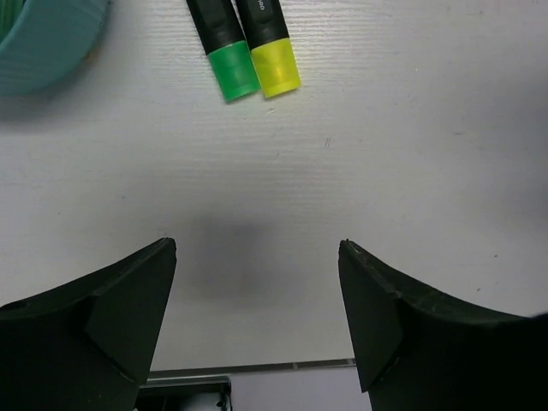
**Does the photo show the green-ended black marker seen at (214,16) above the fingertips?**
Yep.

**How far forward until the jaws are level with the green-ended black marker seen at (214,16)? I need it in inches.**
5.6 inches.

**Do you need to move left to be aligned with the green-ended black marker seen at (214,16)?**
Yep.

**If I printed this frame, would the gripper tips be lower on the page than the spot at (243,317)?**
Nope.

